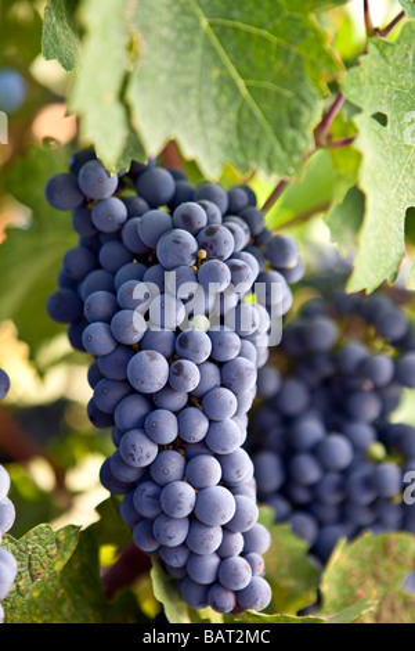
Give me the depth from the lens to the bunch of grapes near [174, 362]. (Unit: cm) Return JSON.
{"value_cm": 34.8}
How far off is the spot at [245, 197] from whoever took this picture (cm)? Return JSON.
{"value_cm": 38.3}
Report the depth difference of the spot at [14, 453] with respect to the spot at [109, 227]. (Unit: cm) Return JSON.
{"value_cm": 14.9}
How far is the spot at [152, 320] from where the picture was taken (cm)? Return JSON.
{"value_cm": 35.2}
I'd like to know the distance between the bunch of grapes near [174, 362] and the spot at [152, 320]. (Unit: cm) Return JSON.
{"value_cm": 1.7}
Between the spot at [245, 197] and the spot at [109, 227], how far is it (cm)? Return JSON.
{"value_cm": 5.2}
